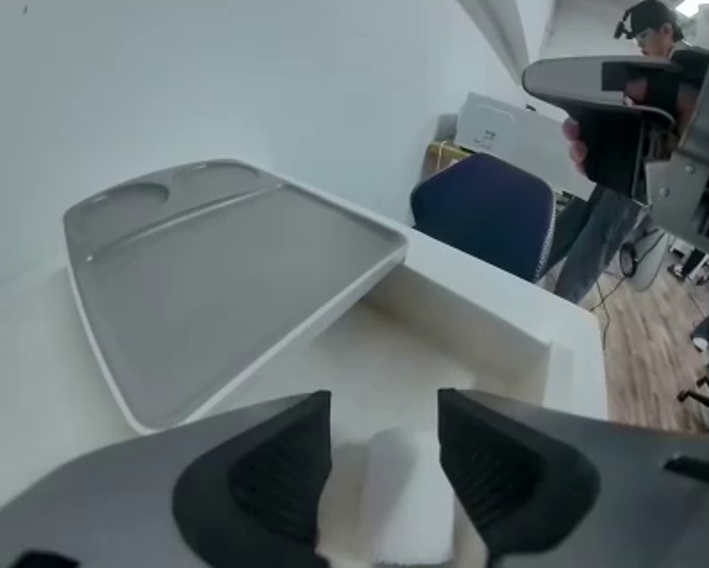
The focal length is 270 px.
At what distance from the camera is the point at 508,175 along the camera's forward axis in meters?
0.627

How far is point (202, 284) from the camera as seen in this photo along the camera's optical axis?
0.468 feet

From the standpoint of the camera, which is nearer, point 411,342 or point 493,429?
point 493,429

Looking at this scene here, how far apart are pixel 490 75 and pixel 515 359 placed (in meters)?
2.068

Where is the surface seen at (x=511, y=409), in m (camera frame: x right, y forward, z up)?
(0.046, 0.069, -0.038)

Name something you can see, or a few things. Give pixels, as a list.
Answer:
- open box (506, 315)

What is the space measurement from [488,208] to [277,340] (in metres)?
0.708

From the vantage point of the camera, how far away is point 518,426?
60 millimetres

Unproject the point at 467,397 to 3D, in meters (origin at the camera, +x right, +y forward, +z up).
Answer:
(0.038, 0.086, -0.040)

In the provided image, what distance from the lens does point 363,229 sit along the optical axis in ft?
0.682

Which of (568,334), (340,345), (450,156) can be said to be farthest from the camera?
(450,156)

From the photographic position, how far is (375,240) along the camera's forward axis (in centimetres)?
19.9

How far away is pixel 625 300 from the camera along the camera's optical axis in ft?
6.119

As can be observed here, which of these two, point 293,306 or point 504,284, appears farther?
point 504,284

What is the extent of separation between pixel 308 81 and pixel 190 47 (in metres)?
0.244

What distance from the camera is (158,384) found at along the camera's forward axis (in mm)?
98

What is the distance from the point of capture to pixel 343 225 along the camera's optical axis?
0.685ft

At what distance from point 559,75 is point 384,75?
66.2 cm
